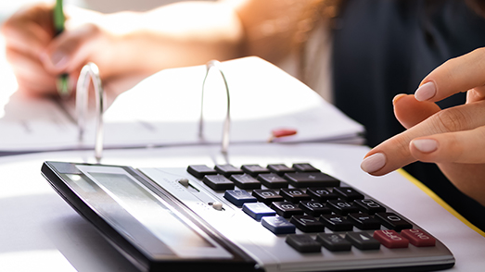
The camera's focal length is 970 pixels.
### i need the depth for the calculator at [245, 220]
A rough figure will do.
44 cm

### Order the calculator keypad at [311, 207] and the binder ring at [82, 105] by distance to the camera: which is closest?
the calculator keypad

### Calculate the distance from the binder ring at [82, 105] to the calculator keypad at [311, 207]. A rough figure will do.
20 cm

